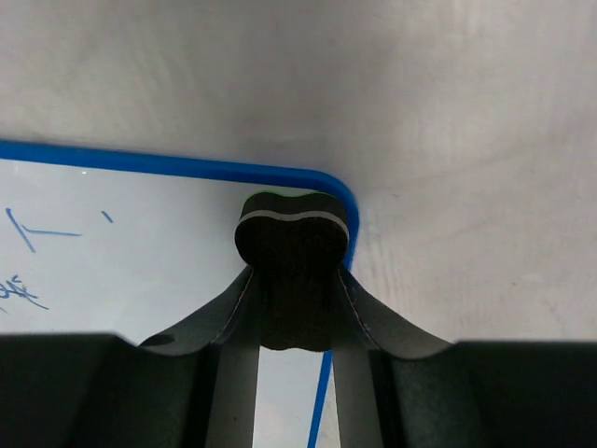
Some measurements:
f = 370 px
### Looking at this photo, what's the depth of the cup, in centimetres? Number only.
Not in this picture

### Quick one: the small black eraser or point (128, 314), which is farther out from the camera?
point (128, 314)

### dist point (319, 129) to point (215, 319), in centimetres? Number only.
7.2

